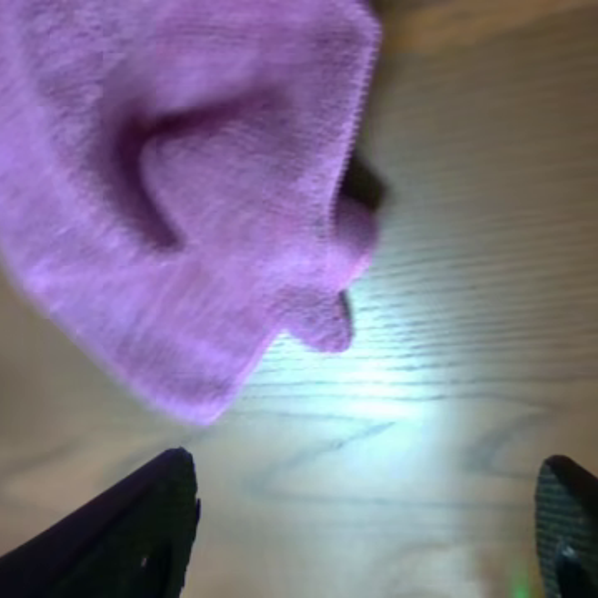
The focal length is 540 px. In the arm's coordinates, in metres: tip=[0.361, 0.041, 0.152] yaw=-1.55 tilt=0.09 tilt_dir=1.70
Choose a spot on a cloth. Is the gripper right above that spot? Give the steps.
Cloth: pixel (142, 122)
Where the gripper would land: (400, 220)
Offset right in the image: about -0.112 m
Offset up in the image: about 0.041 m
Image right, in the arm's axes = (cos(yaw), sin(yaw)) = (cos(-1.55), sin(-1.55)) = (0.021, -1.000)
Image up, in the arm's axes = (-sin(yaw), cos(yaw)) = (1.000, 0.021)
Move = offset right * image right + offset up * image up = -0.112 * (0.021, -1.000) + 0.041 * (1.000, 0.021) = (0.039, 0.113) m
Goal = tip + move = (0.361, 0.041) + (0.039, 0.113) = (0.400, 0.154) m
Distance to move = sqrt(0.039^2 + 0.113^2) = 0.120 m
Lined up (within 0.02 m)? 0.120 >= 0.02, so no
